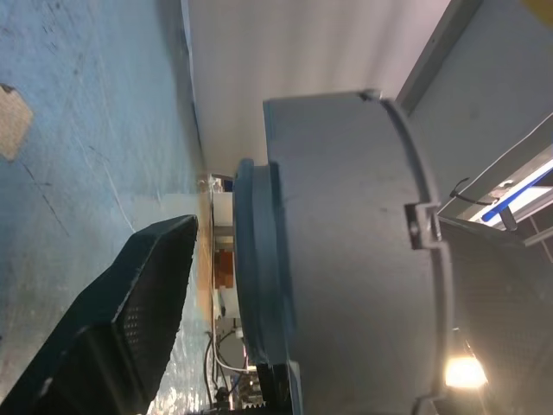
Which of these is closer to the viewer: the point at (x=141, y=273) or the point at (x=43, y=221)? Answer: Weighing the point at (x=141, y=273) against the point at (x=43, y=221) for camera distance, the nearer is the point at (x=141, y=273).
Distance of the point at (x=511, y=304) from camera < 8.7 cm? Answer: yes
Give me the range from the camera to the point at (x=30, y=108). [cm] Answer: In this image, the depth of the point at (x=30, y=108) is roughly 12.0 cm.
